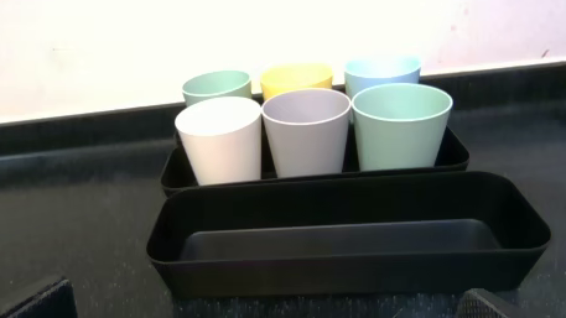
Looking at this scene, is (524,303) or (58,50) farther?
(58,50)

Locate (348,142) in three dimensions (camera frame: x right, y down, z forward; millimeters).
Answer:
(60, -14, 381)

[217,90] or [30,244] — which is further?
[217,90]

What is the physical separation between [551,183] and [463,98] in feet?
0.52

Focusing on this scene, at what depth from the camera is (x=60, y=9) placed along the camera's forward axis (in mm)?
476

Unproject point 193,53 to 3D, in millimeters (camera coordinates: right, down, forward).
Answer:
(-113, -132, 504)

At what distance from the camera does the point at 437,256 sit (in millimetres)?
268

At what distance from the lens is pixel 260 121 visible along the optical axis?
0.37m

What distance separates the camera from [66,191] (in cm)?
44.4

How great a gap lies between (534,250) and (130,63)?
18.39 inches

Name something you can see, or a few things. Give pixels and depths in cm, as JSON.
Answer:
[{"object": "back tray", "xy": [457, 156], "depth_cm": 37.0}]

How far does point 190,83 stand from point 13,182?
260 mm

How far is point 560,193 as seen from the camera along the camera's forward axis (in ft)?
1.19

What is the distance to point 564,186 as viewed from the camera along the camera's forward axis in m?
0.37

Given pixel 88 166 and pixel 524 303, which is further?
pixel 88 166

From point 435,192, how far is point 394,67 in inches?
6.60

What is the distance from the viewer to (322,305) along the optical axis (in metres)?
0.28

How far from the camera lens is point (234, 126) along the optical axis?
38.3 cm
